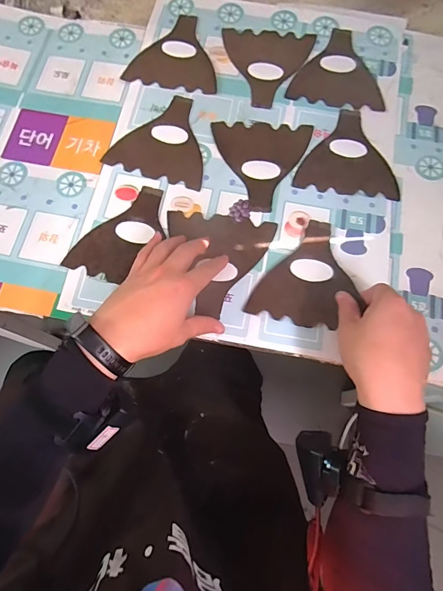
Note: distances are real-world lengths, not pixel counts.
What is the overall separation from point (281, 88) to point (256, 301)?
0.317 m

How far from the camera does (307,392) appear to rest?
1.089 m

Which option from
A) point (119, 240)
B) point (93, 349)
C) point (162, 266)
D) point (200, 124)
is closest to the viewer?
point (93, 349)

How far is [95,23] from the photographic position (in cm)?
56.8

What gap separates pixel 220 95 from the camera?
1.712ft

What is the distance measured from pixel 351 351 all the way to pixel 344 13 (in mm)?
534

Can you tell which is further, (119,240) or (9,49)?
(9,49)

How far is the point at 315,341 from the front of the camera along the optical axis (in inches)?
16.66

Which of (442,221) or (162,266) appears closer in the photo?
(162,266)

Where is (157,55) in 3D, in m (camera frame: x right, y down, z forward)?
(-0.093, -0.348, 0.538)

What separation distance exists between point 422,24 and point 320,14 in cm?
16.0

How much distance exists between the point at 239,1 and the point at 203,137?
0.245m

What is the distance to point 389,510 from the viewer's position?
0.310 m

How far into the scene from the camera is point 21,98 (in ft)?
1.747

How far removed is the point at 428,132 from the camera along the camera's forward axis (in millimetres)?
510

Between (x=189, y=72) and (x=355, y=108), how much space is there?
241 millimetres

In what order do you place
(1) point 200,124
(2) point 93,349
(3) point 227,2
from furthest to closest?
(3) point 227,2, (1) point 200,124, (2) point 93,349

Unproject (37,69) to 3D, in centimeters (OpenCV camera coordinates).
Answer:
(-27.1, -33.2, 54.5)

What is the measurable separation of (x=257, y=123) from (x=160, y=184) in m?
0.159

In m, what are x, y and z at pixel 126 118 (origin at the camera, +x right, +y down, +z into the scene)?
(-0.132, -0.245, 0.513)

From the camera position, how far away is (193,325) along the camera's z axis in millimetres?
391

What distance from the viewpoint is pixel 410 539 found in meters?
0.308

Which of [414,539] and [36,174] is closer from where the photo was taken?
[414,539]
